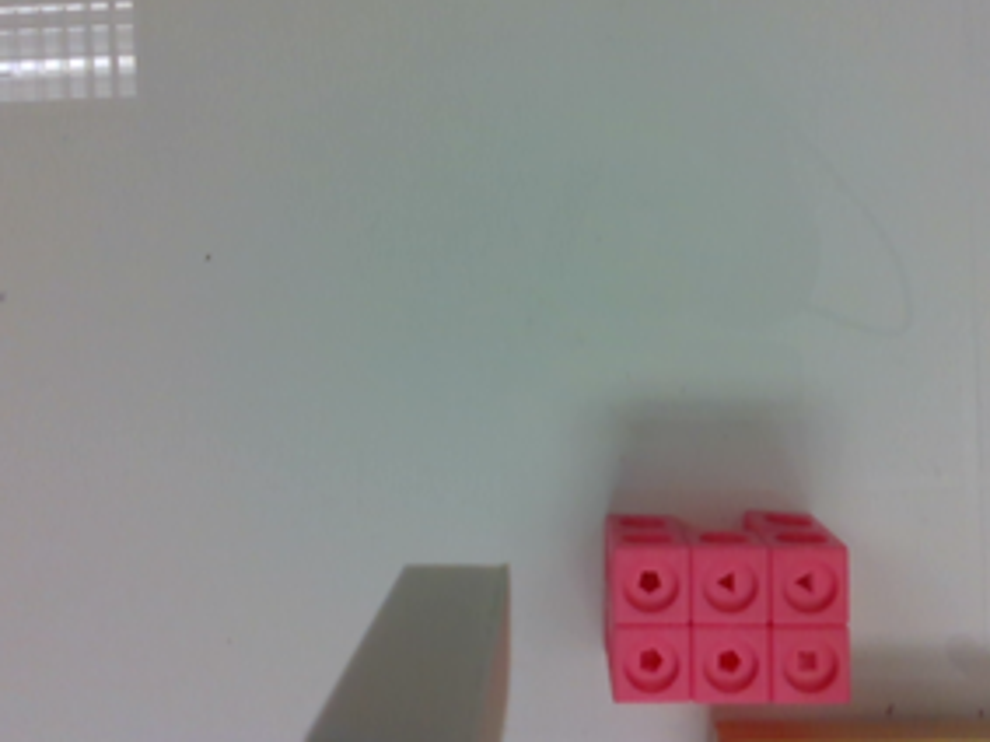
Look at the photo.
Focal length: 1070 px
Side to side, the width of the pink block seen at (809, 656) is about 2 centimeters.
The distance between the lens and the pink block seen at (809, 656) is 27 centimeters.
